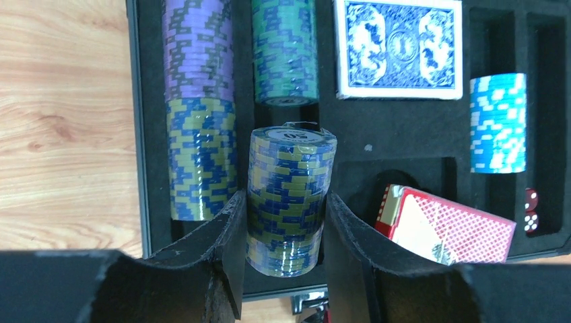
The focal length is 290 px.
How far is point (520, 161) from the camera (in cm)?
19.8
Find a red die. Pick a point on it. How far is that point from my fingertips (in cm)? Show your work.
Where the fingertips would meet: at (287, 198), depth ≈ 14.9 cm
Red die: at (530, 192), depth ≈ 23.0 cm
Forward = object depth - fingertip depth = 23.0 - 14.9 = 8.1 cm
Right of the fingertips ≈ 19.3 cm
Down from the fingertips ≈ 0.5 cm
Total distance = √(forward² + right² + down²) = √(8.1² + 19.3² + 0.5²) = 20.9 cm
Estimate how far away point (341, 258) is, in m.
0.090
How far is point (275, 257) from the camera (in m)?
0.128
